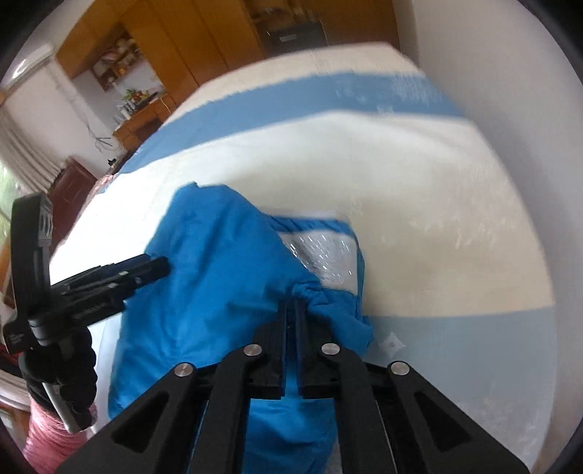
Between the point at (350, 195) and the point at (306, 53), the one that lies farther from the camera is the point at (306, 53).
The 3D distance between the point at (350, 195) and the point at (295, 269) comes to 153 mm.
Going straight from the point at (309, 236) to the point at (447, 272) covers 136 mm.
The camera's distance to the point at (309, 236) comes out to 145 mm.
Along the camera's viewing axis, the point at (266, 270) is 125 mm out.
